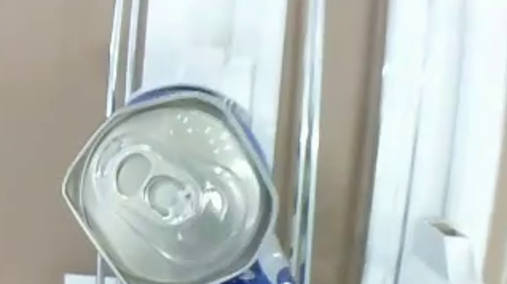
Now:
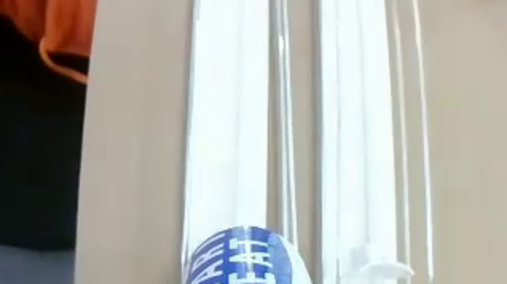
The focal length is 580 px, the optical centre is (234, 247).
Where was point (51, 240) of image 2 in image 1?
hidden
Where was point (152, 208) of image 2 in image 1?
[82, 125]
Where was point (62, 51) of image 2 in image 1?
out of view
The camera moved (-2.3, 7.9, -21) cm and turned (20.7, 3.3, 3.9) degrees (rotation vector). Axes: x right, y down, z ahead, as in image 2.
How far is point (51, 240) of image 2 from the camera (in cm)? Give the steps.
In image 1: hidden, so can't triangulate
Depth by eye ~ 100.6 cm
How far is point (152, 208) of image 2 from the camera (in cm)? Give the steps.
In image 1: (82, 125)
Lens distortion: too large to triangulate
Depth by eye ~ 48.5 cm
